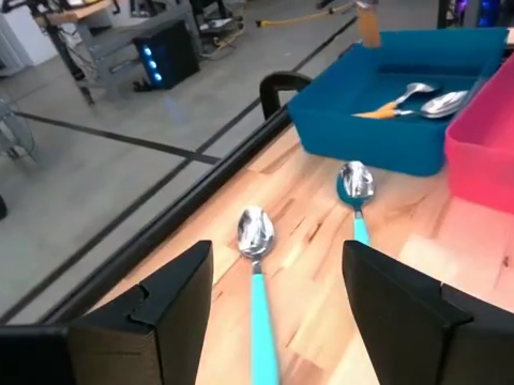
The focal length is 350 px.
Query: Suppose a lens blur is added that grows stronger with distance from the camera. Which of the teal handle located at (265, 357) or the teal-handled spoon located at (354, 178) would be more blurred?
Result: the teal-handled spoon
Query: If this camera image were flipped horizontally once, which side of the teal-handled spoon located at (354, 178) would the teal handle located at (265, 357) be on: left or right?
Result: right
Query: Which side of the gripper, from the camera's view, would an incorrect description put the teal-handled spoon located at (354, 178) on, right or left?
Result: left
